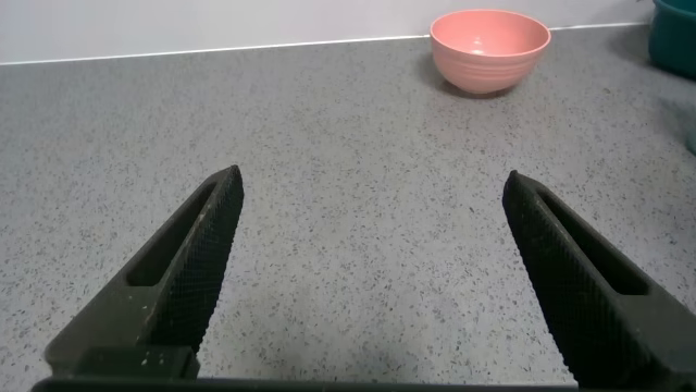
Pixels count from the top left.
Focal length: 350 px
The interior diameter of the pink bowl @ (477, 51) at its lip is 0.138 m.
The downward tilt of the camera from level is 46°.
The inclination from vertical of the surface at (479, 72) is 15°.
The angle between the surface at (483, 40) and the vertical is 36°.
